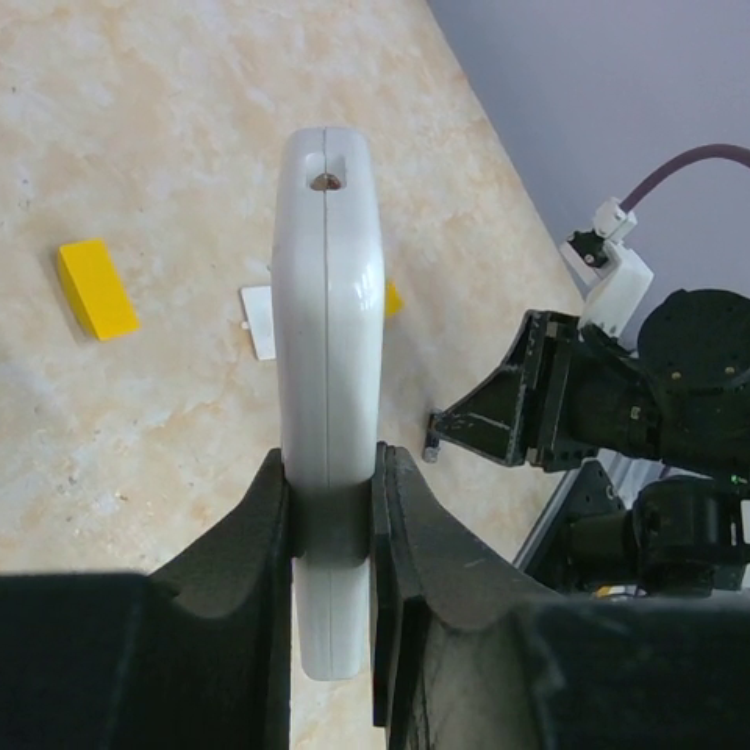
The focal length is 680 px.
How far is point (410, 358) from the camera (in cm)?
53.1
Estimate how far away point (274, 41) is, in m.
0.517
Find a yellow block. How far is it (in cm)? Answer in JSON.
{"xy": [91, 285], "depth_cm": 35.4}
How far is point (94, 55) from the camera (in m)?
0.407
